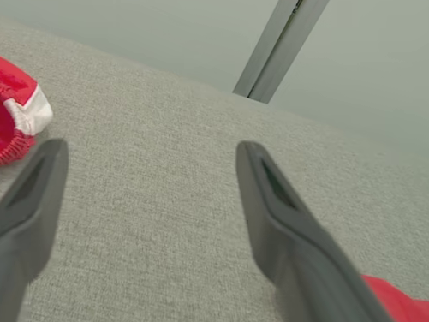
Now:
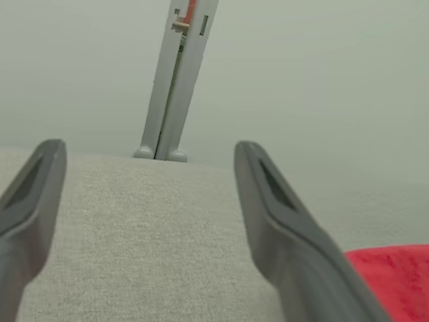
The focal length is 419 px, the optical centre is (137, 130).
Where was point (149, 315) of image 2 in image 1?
hidden
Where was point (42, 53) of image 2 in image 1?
out of view
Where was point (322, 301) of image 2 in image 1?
on the gripper
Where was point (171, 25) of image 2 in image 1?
out of view
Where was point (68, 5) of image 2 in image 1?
out of view
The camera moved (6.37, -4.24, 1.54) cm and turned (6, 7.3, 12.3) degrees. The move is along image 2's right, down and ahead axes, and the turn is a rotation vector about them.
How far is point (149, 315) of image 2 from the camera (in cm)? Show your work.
Match in image 1: hidden, so can't triangulate
Estimated depth: about 27.2 cm
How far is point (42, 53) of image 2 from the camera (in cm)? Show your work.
Match in image 1: out of view, so can't triangulate
Estimated depth: about 70.4 cm
